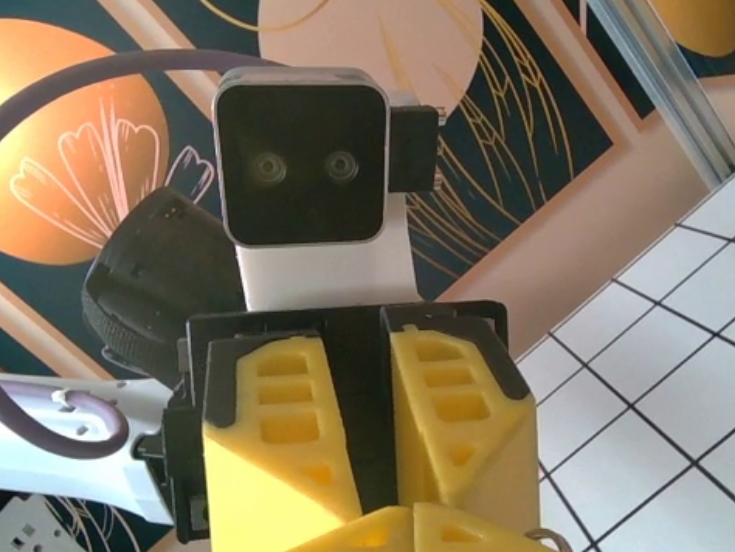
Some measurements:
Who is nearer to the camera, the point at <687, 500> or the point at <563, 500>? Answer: point at <687, 500>
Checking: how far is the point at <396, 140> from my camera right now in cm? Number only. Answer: 16.3
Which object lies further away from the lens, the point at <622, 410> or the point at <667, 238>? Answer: point at <667, 238>
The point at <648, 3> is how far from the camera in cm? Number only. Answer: 68.7
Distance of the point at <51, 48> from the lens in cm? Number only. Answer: 67.4
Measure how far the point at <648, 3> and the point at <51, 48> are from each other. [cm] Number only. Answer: 65.3
